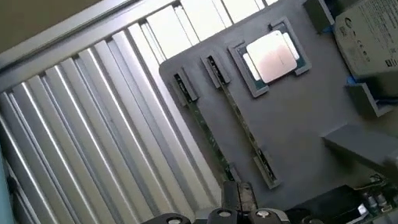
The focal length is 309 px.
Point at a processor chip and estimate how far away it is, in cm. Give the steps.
Position in the image: (272, 56)
Edge pixels: (248, 68), (293, 46)
Size in the image = sqrt((293 - 248)^2 + (68 - 46)^2) = 50 px
True size: about 4.8 cm
Depth = focal length * true size / size in the image = 309 * 4.8 / 50 = 29.7 cm
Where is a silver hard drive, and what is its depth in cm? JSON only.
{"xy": [388, 32], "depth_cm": 22.3}
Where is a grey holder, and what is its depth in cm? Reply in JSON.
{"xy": [299, 124], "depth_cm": 31.4}
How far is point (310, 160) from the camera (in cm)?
31.6
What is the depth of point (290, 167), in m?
0.316
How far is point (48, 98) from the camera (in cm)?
32.6
